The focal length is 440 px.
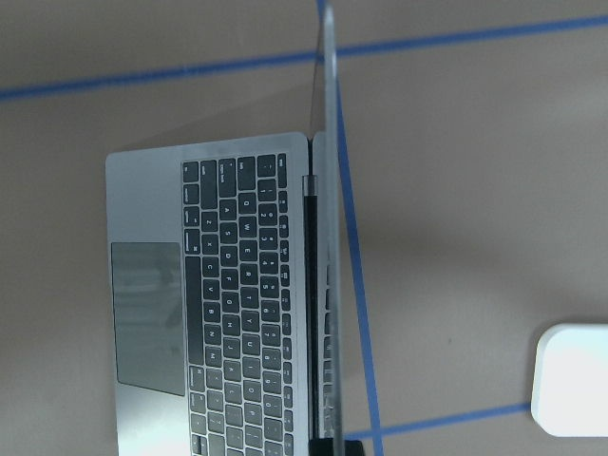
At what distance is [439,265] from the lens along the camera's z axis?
0.45m

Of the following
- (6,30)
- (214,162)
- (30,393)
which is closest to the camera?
(214,162)

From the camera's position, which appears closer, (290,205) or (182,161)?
(290,205)

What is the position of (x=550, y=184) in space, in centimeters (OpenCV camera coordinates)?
(25.2, -4.6, 44.9)

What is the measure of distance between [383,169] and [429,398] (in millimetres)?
243

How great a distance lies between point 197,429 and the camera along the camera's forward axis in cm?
35.6

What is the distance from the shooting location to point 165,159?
0.35 metres

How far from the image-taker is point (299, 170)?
301 mm

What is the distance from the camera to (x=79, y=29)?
0.41 meters

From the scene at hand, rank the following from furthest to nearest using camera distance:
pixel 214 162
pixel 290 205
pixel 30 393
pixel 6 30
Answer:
pixel 30 393 > pixel 6 30 > pixel 214 162 > pixel 290 205

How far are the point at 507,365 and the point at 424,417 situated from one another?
0.341 feet

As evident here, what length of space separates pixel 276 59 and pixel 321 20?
0.184 feet

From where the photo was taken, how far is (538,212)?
1.480 feet

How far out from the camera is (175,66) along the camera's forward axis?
419mm

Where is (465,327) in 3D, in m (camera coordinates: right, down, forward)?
(0.167, 0.101, 0.456)

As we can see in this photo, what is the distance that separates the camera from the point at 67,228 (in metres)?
0.43

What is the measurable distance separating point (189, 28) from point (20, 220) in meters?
0.25

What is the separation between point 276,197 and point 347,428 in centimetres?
27.9

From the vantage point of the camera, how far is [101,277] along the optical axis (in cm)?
43.8

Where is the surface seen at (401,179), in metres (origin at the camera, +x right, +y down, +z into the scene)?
(0.097, -0.051, 0.440)

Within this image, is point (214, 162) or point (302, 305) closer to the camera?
point (302, 305)

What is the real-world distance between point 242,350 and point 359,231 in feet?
0.56
